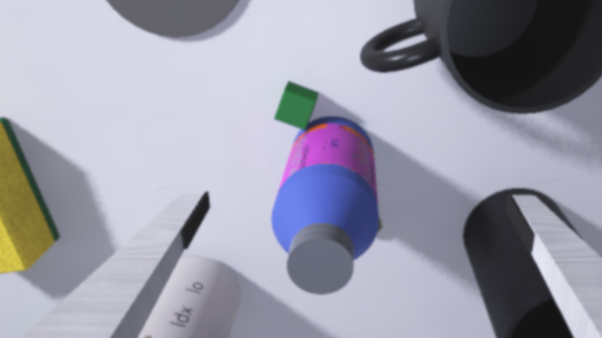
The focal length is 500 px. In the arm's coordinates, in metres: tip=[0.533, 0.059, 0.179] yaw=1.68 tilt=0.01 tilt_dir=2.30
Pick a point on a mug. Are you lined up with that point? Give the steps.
Mug: at (513, 16)
Where the gripper would land: (357, 80)
Error right in the image ≈ 0.094 m
Error up in the image ≈ 0.040 m
Image right, in the arm's axes = (cos(yaw), sin(yaw)) = (cos(1.68), sin(1.68)) = (-0.109, 0.994)
Image up, in the arm's axes = (-sin(yaw), cos(yaw)) = (-0.994, -0.109)
Move = error right · image right + error up · image up = 0.094 · (-0.109, 0.994) + 0.040 · (-0.994, -0.109) = (-0.050, 0.089) m
Target = tip + move = (0.533, 0.059) + (-0.050, 0.089) = (0.483, 0.148) m
Distance to move = √((-0.050)² + 0.089²) = 0.102 m
Lined up (within 0.02 m)? 0.102 ≥ 0.02, so no
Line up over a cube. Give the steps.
Cube: at (296, 106)
Where the gripper would land: (357, 80)
Error right in the image ≈ -0.036 m
Error up in the image ≈ -0.011 m
Image right, in the arm's axes = (cos(yaw), sin(yaw)) = (cos(1.68), sin(1.68)) = (-0.109, 0.994)
Image up, in the arm's axes = (-sin(yaw), cos(yaw)) = (-0.994, -0.109)
Move = error right · image right + error up · image up = -0.036 · (-0.109, 0.994) + (-0.011) · (-0.994, -0.109) = (0.015, -0.035) m
Target = tip + move = (0.533, 0.059) + (0.015, -0.035) = (0.548, 0.024) m
Distance to move = √(0.015² + (-0.035)²) = 0.038 m
Lined up already (within 0.02 m)? 0.038 ≥ 0.02, so no
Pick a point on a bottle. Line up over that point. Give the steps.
Bottle: at (326, 204)
Where the gripper would land: (357, 80)
Error right in the image ≈ -0.015 m
Error up in the image ≈ -0.034 m
Image right, in the arm's axes = (cos(yaw), sin(yaw)) = (cos(1.68), sin(1.68)) = (-0.109, 0.994)
Image up, in the arm's axes = (-sin(yaw), cos(yaw)) = (-0.994, -0.109)
Move = error right · image right + error up · image up = -0.015 · (-0.109, 0.994) + (-0.034) · (-0.994, -0.109) = (0.035, -0.011) m
Target = tip + move = (0.533, 0.059) + (0.035, -0.011) = (0.568, 0.048) m
Distance to move = √(0.035² + (-0.011)²) = 0.037 m
Lined up already (within 0.02 m)? 0.037 ≥ 0.02, so no
